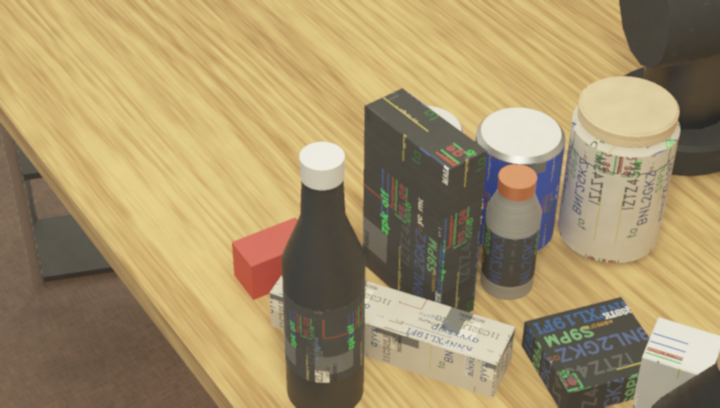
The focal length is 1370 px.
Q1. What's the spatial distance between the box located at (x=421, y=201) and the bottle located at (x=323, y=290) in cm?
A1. about 13.5 centimetres

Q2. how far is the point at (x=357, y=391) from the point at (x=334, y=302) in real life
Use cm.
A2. about 11.0 centimetres

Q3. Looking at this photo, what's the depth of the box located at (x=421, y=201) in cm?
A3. about 105.0 centimetres

